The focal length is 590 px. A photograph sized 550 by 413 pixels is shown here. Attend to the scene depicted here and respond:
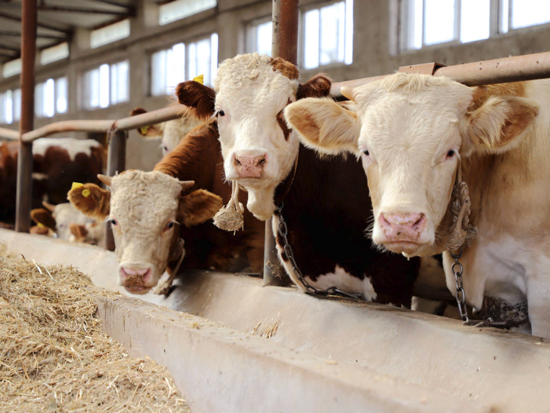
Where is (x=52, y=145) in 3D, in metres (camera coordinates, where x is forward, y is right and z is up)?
(8.09, -3.05, 0.83)

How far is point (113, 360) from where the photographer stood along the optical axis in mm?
2305

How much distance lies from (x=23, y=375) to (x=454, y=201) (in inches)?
67.5

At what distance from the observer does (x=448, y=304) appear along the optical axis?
365cm

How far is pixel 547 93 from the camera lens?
2.42 m

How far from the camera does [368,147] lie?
2.19 metres

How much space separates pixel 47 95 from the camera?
68.5 feet

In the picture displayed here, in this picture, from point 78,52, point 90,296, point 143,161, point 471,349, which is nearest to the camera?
point 471,349

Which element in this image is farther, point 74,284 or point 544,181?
point 74,284

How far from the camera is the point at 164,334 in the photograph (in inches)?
86.5

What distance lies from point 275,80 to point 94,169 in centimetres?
593

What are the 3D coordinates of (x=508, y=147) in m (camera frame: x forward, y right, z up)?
(2.16, 0.85, 0.22)

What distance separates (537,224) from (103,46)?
670 inches

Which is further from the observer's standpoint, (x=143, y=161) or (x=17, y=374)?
(x=143, y=161)

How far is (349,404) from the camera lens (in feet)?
4.78

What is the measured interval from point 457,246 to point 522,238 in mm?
241

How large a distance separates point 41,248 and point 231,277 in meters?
2.84

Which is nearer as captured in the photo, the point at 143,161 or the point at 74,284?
the point at 74,284

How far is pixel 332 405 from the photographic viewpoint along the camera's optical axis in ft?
4.91

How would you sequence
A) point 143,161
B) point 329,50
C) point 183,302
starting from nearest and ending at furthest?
1. point 183,302
2. point 329,50
3. point 143,161

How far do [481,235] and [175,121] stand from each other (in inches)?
185

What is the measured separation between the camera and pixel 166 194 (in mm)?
3808

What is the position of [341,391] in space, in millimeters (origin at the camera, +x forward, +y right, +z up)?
(1482, 167, -463)
